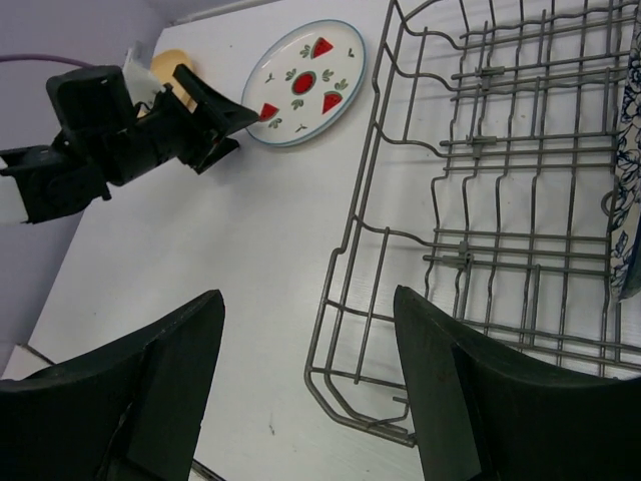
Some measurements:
Question: How far is the rack at <495, 117> in front of your fingers, counting only the gripper's forward direction? (in mm) A rough figure will do.
Answer: 283 millimetres

Question: Please report the left/right offset of the rack at <495, 117> from the gripper. (in mm) A rough figure will do.
Answer: Right: 188 millimetres

